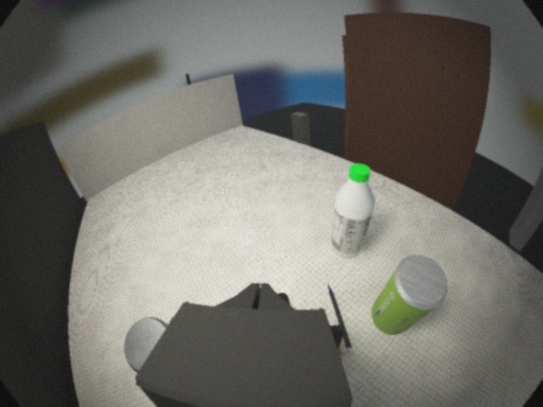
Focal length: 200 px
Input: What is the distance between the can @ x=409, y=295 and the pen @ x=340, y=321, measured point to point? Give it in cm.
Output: 12.0
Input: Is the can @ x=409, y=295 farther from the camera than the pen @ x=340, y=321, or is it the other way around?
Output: pen
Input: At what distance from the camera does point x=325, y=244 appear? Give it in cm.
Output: 36.9
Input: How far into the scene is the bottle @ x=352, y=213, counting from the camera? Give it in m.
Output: 0.269
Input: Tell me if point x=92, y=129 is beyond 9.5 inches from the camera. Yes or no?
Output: yes
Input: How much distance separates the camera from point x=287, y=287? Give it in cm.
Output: 30.9
